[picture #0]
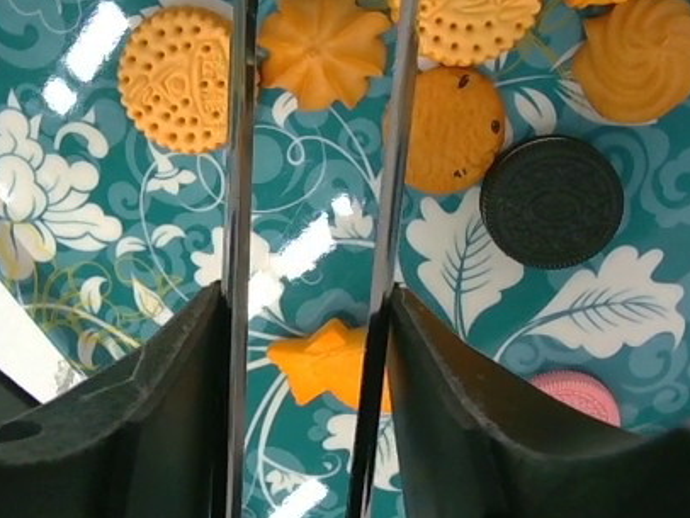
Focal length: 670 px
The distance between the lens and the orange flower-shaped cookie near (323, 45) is twenty-one centimetres.
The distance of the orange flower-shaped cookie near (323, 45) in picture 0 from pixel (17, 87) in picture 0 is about eleven centimetres.
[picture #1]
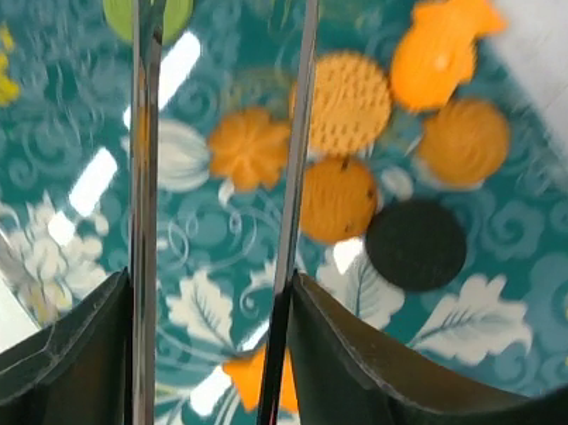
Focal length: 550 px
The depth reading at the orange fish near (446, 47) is twenty-five centimetres.
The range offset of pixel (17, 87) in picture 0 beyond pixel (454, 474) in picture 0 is fifteen centimetres.
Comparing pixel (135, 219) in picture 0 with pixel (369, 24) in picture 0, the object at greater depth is pixel (135, 219) in picture 0.
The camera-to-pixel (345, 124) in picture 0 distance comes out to twenty-three centimetres.
